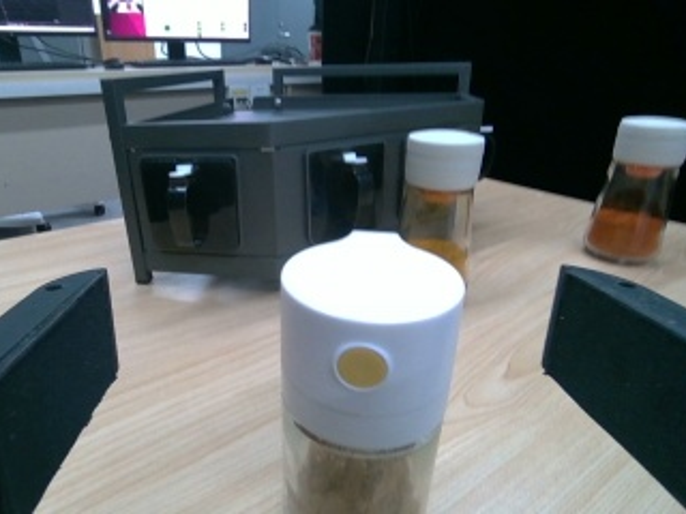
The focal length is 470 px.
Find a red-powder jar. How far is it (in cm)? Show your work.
Location: (642, 187)
Edges: (617, 260), (660, 117)
Size in the image = √((660 − 617)² + (260 − 117)²) = 149 px
Physical size ≈ 16.1 cm
Distance from the camera = focal length × physical size ÷ size in the image = 470 × 16.1 ÷ 149 = 50.8 cm
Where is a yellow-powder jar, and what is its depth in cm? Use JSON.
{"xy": [440, 195], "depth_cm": 40.0}
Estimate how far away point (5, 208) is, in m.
1.527
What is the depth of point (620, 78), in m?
1.045
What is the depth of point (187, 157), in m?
0.402
